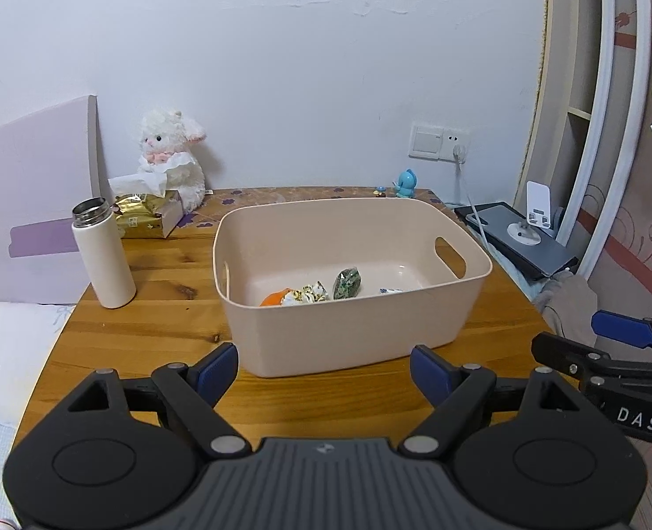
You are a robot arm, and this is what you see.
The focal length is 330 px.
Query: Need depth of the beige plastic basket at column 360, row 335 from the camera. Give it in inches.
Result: The beige plastic basket at column 360, row 335 sits about 12.2in away.
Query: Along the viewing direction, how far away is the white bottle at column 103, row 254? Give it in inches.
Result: About 14.3in.
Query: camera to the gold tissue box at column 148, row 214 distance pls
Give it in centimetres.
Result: Approximately 55.6cm.
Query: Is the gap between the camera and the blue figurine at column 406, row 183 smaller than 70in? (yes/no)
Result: Yes.
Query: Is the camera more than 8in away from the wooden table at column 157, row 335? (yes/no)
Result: Yes.
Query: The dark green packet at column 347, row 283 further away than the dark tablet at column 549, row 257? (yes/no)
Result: No.
